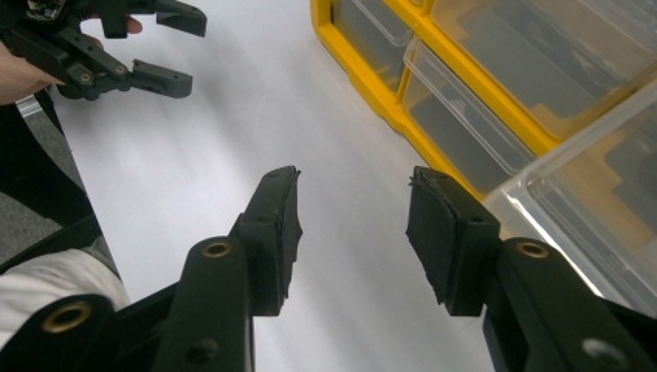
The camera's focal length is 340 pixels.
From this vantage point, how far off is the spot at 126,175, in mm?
It's 310 mm away.
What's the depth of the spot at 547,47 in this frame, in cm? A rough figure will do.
That's 16 cm.
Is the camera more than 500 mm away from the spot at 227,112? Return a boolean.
false
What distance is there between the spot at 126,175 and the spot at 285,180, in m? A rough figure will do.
I'd say 0.28 m.
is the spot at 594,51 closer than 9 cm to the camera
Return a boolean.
false
